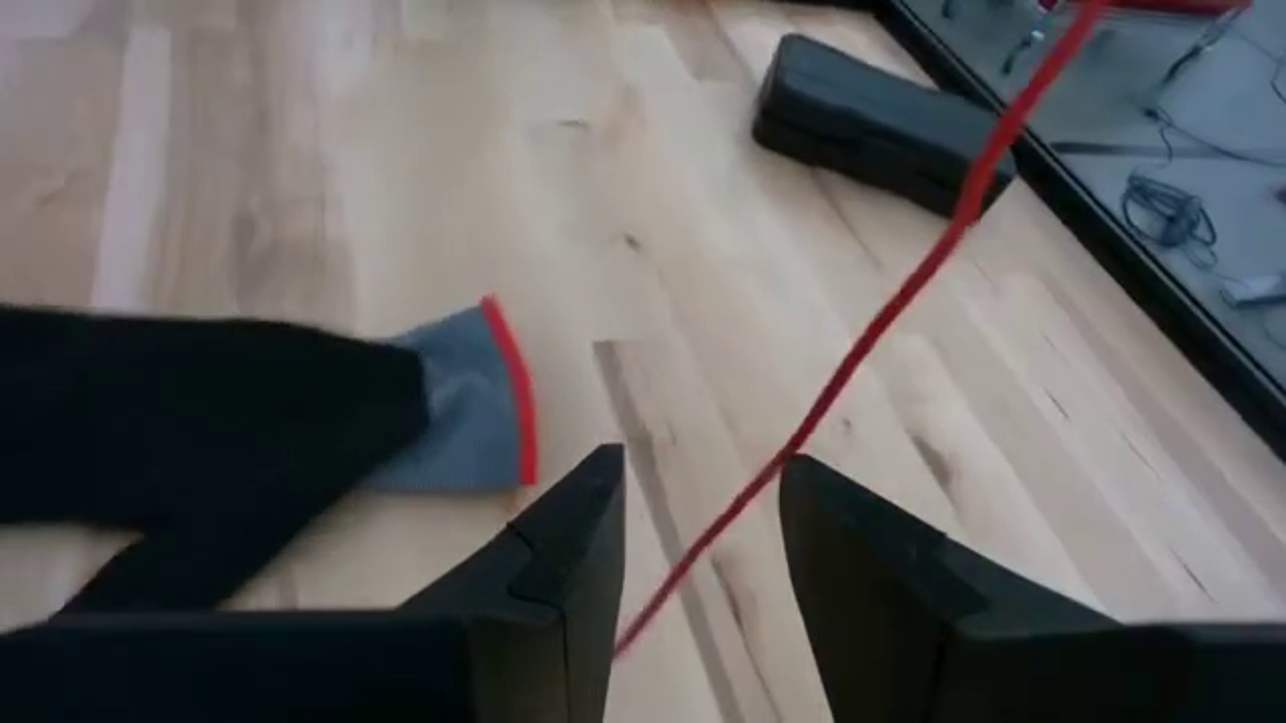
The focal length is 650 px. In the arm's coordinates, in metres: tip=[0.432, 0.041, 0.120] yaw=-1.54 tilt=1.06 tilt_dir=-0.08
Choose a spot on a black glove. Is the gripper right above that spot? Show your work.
Black glove: at (191, 430)
Going straight down, the gripper lands at: (602, 669)
Gap right in the image: about -0.137 m
Gap up in the image: about 0.058 m
Image right, in the arm's axes = (cos(yaw), sin(yaw)) = (cos(-1.54), sin(-1.54)) = (0.031, -1.000)
Image up, in the arm's axes = (-sin(yaw), cos(yaw)) = (1.000, 0.031)
Move = gap right * image right + gap up * image up = -0.137 * (0.031, -1.000) + 0.058 * (1.000, 0.031) = (0.054, 0.139) m
Target = tip + move = (0.432, 0.041) + (0.054, 0.139) = (0.486, 0.180) m
Distance to move = sqrt(0.054^2 + 0.139^2) = 0.149 m
Lined up (within 0.02 m)? 0.149 >= 0.02, so no
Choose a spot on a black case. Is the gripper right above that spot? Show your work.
Black case: at (875, 125)
Going straight down, the gripper lands at: (602, 669)
Gap right in the image: about 0.142 m
Gap up in the image: about 0.295 m
Image right, in the arm's axes = (cos(yaw), sin(yaw)) = (cos(-1.54), sin(-1.54)) = (0.031, -1.000)
Image up, in the arm's axes = (-sin(yaw), cos(yaw)) = (1.000, 0.031)
Move = gap right * image right + gap up * image up = 0.142 * (0.031, -1.000) + 0.295 * (1.000, 0.031) = (0.299, -0.133) m
Target = tip + move = (0.432, 0.041) + (0.299, -0.133) = (0.731, -0.092) m
Distance to move = sqrt(0.299^2 + (-0.133)^2) = 0.327 m
Lined up (within 0.02 m)? 0.327 >= 0.02, so no
